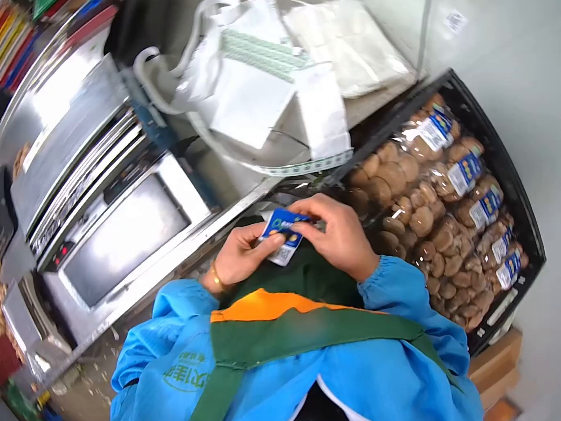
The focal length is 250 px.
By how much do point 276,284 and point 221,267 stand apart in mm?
86

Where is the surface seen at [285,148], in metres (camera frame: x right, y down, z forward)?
(0.012, -0.142, 0.566)

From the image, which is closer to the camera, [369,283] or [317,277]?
[369,283]

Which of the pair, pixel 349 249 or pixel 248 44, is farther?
pixel 248 44

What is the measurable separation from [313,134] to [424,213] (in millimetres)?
269

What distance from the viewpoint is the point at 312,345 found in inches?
7.10

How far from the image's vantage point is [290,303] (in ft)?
0.781

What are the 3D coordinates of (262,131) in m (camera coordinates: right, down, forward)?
(-0.037, -0.166, 0.507)

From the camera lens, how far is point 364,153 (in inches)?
16.01

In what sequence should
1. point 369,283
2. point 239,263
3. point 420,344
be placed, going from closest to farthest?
point 420,344, point 369,283, point 239,263

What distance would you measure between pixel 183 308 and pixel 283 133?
0.413 metres

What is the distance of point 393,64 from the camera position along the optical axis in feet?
1.541

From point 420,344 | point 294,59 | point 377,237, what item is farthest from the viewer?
point 294,59

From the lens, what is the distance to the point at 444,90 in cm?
41.6

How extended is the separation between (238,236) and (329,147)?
272 mm

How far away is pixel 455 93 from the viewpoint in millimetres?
394

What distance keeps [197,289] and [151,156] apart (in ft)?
0.883

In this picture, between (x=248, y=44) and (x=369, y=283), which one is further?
(x=248, y=44)

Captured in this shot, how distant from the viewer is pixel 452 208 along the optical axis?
1.593ft

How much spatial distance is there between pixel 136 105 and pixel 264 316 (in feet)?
1.467

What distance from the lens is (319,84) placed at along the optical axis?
0.476 meters

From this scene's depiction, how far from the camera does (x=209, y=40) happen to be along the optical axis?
1.650 feet

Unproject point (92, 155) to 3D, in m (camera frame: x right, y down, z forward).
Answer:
(-0.378, -0.112, 0.392)
